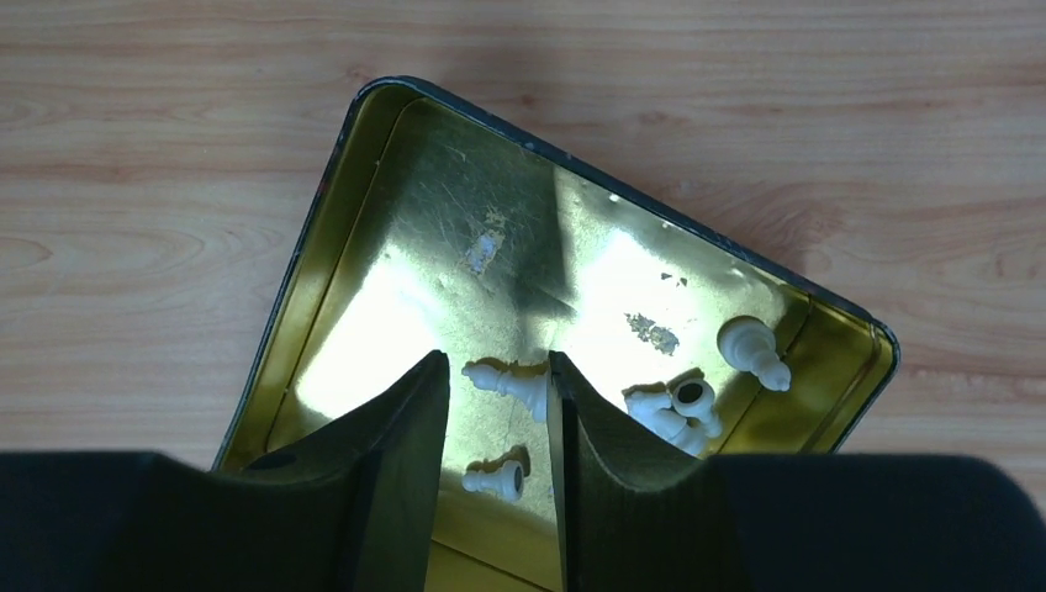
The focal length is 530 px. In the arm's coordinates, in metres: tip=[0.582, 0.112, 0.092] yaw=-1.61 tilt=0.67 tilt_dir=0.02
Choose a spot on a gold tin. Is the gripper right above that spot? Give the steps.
Gold tin: pixel (481, 252)
Where the gripper would land: (509, 314)
Gap right in the image ~ -0.011 m
Gap up in the image ~ 0.024 m
Image right, in the arm's axes = (cos(yaw), sin(yaw)) = (cos(-1.61), sin(-1.61)) = (-0.039, -0.999)
Image up, in the arm's axes = (-sin(yaw), cos(yaw)) = (0.999, -0.039)
Move = gap right * image right + gap up * image up = -0.011 * (-0.039, -0.999) + 0.024 * (0.999, -0.039) = (0.024, 0.010) m
Goal = tip + move = (0.582, 0.112) + (0.024, 0.010) = (0.606, 0.122) m
Length of the move = sqrt(0.024**2 + 0.010**2) = 0.026 m
Lined up (within 0.02 m)? 0.026 >= 0.02, so no
